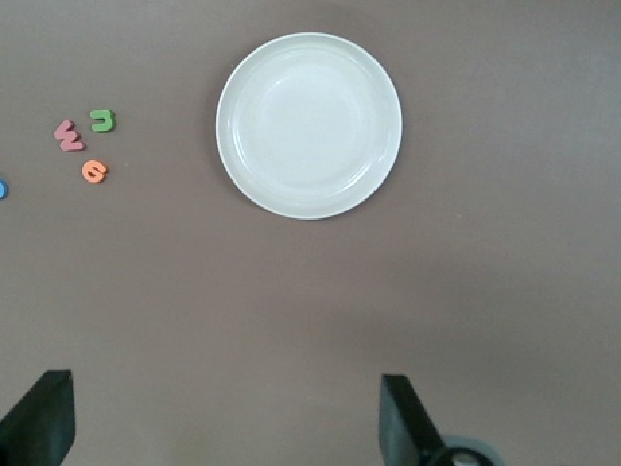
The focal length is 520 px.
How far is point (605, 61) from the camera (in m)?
0.56
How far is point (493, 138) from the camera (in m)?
0.57
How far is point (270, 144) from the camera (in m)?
0.58
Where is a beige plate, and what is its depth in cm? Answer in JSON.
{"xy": [309, 125], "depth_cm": 57.5}
